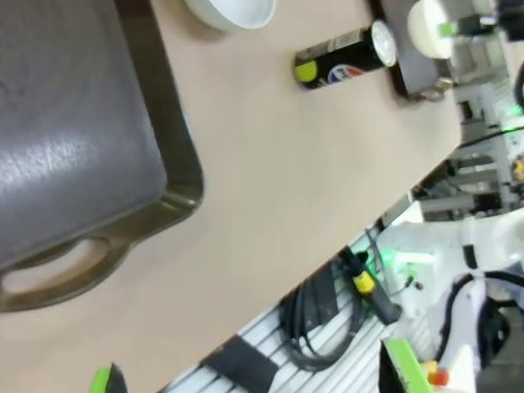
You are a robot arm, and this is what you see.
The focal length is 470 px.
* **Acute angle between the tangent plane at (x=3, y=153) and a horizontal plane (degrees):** 1
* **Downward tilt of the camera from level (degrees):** 41
